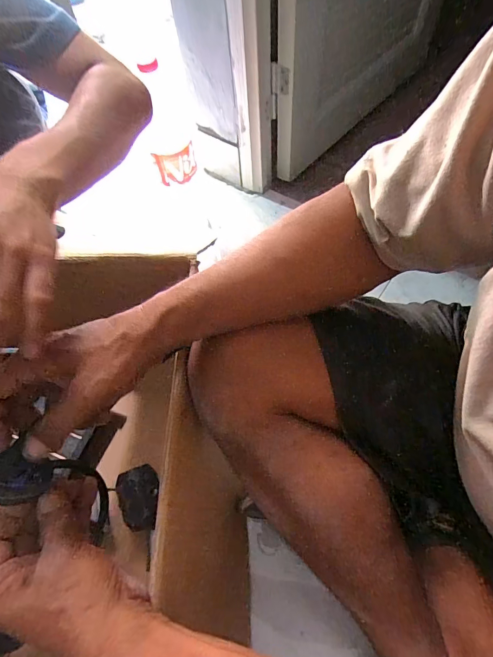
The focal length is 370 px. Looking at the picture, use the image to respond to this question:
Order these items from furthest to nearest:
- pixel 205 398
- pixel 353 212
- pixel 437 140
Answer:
pixel 205 398, pixel 353 212, pixel 437 140

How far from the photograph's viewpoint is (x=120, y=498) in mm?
498

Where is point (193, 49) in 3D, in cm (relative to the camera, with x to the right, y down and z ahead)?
(-9.1, -47.9, 64.2)

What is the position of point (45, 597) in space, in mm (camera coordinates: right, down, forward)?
(-131, 176, 244)

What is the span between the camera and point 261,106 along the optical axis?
0.717m

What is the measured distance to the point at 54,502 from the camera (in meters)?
0.305

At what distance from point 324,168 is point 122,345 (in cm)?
81.0

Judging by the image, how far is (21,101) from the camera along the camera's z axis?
442 mm

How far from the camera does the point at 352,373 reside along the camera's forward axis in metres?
0.447

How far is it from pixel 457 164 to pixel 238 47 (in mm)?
524

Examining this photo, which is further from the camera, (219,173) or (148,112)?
(219,173)

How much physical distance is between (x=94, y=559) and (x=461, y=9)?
3.492 feet

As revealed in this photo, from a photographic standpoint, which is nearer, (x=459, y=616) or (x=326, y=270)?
(x=326, y=270)

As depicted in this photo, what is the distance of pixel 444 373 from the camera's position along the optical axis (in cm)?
43.8

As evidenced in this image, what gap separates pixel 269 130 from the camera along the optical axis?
2.487 ft

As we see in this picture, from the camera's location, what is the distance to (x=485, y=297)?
0.760 ft

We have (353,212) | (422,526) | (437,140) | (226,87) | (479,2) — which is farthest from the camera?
(479,2)

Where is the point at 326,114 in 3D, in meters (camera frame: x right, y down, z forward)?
(0.192, -0.512, 0.893)

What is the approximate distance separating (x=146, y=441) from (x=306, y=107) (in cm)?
77.4

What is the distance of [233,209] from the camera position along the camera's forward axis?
85.3 centimetres

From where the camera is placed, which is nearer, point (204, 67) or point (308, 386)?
point (308, 386)

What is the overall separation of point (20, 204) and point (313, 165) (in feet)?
2.610

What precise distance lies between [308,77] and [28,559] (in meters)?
0.870
